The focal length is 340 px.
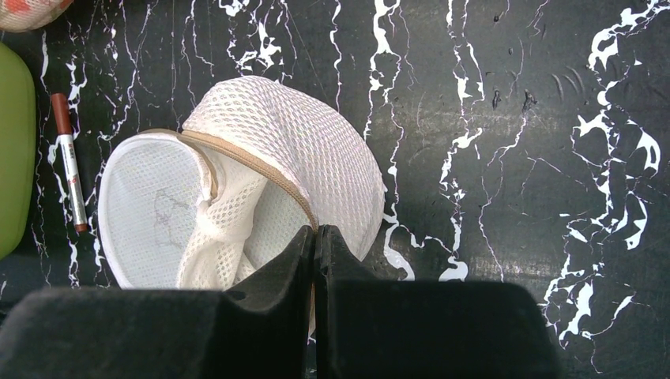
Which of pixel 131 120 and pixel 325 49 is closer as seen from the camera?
pixel 325 49

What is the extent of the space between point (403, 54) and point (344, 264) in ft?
0.697

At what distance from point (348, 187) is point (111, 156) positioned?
250 millimetres

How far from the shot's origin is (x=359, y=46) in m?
0.269

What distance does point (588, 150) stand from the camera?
23.2 centimetres

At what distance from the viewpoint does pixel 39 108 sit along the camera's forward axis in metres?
0.361

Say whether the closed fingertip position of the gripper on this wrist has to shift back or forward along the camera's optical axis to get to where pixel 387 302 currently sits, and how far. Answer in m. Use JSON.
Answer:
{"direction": "back", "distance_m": 0.115}

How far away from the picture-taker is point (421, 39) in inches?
10.11

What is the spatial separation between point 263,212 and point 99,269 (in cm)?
21.1

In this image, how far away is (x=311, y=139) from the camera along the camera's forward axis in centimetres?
19.4

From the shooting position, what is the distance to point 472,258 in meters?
0.256

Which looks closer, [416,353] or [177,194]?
[416,353]

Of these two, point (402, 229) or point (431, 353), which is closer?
point (431, 353)

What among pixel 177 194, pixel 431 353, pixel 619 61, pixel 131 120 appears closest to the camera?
pixel 431 353

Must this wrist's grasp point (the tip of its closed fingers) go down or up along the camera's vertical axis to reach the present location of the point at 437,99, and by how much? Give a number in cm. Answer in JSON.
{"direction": "up", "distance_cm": 8.7}

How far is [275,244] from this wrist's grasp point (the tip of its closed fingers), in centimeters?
14.7

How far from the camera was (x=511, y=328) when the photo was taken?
0.107 feet

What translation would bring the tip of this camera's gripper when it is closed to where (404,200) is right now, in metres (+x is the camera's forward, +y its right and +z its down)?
(0.118, 0.062, -0.011)

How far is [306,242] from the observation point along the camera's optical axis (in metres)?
0.121

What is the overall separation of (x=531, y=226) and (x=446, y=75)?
0.126 metres

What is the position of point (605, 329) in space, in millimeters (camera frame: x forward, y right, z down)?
(236, 188, 95)

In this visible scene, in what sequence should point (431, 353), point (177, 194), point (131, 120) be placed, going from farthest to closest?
point (131, 120) → point (177, 194) → point (431, 353)

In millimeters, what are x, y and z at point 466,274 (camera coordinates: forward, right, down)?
(258, 99, 62)

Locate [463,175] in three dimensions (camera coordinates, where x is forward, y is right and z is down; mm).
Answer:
(255, 95, -13)

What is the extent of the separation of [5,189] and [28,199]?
3.5 cm

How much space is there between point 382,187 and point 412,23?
12.6 centimetres

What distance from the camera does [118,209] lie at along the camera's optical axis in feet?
1.080
